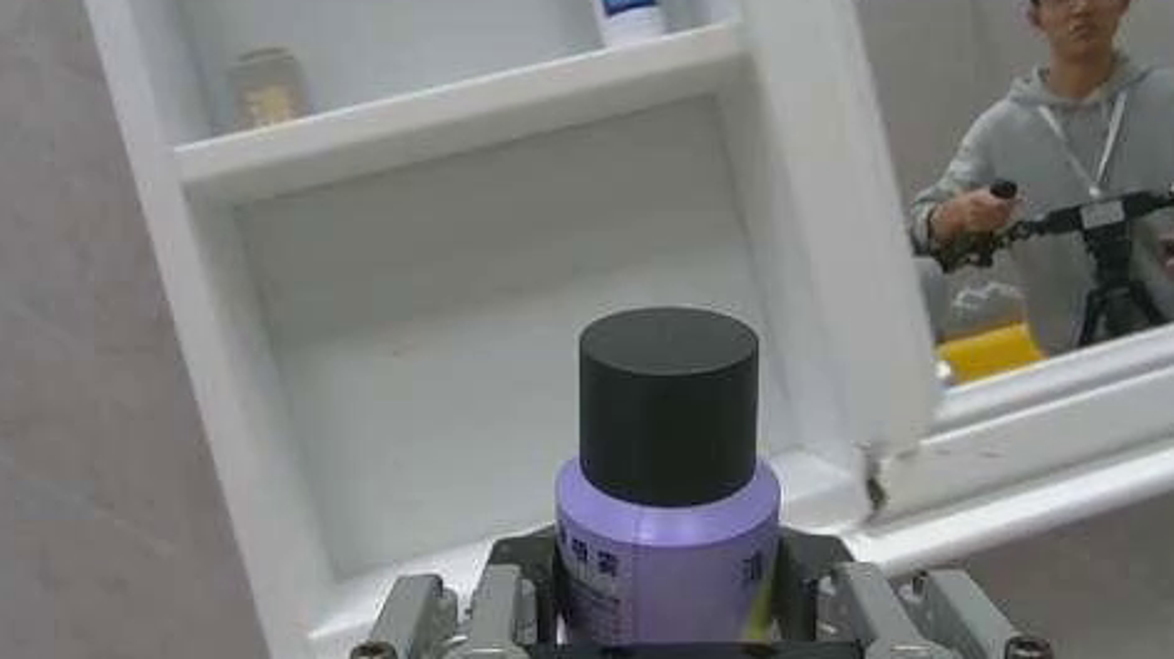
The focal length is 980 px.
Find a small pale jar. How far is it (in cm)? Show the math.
Pixel: (267, 88)
Endpoints: (233, 93), (302, 80)
Size in the image = √((302 - 233)² + (93 - 80)²) = 70 px
Real size ≈ 3.1 cm
Depth = focal length · real size / size in the image = 980 · 3.1 / 70 = 43.4 cm
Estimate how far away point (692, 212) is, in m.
0.49
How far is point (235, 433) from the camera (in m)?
0.39
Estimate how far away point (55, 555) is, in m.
0.49
